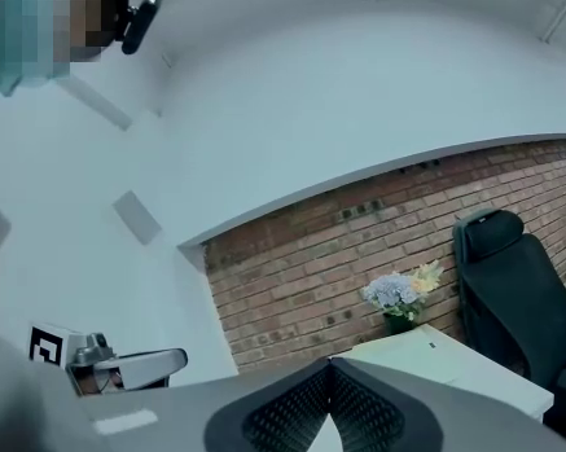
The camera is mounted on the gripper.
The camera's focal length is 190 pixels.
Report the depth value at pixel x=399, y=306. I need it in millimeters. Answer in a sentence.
From the lens, pixel x=399, y=306 is about 475 millimeters away.
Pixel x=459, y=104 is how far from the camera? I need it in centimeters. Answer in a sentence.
The camera is separated from pixel x=459, y=104 by 64.8 centimeters.
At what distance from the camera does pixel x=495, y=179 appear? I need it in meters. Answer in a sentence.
Pixel x=495, y=179 appears at a camera distance of 0.632 meters.
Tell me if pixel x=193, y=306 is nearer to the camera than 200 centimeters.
Yes.
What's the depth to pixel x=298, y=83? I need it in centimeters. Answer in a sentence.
The estimated depth of pixel x=298, y=83 from the camera is 90.5 centimeters.
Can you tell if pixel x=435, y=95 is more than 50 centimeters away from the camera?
Yes.
